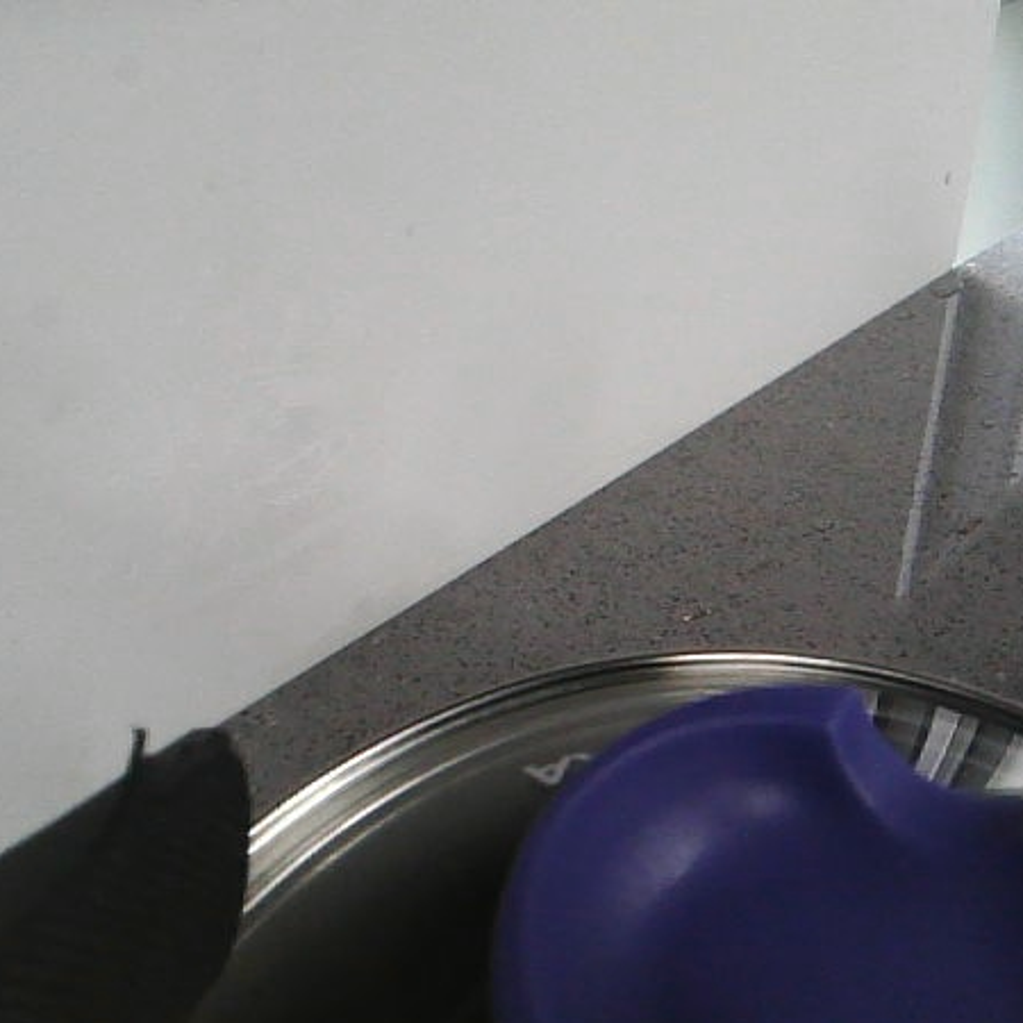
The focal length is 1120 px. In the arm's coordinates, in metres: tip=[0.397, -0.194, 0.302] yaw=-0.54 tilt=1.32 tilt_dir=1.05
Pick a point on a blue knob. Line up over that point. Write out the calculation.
Blue knob: at (858, 912)
Spot straight below the gripper: (672, 818)
Offset right in the image ≈ 0.017 m
Offset up in the image ≈ -0.014 m
Image right, in the arm's axes = (cos(yaw), sin(yaw)) = (cos(-0.54), sin(-0.54)) = (0.858, -0.514)
Image up, in the arm's axes = (-sin(yaw), cos(yaw)) = (0.514, 0.858)
Move = offset right * image right + offset up * image up = 0.017 * (0.858, -0.514) + (-0.014) * (0.514, 0.858) = (0.007, -0.021) m
Goal = tip + move = (0.397, -0.194) + (0.007, -0.021) = (0.404, -0.215) m
Distance to move = sqrt(0.007^2 + (-0.021)^2) = 0.022 m
Already lined up (within 0.02 m)? 0.022 >= 0.02, so no
